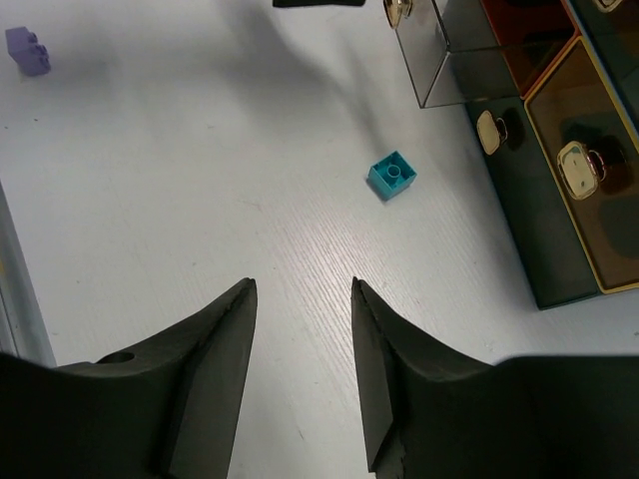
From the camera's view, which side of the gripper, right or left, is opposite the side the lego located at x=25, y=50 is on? right
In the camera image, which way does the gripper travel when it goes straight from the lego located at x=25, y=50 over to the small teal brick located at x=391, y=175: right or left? right
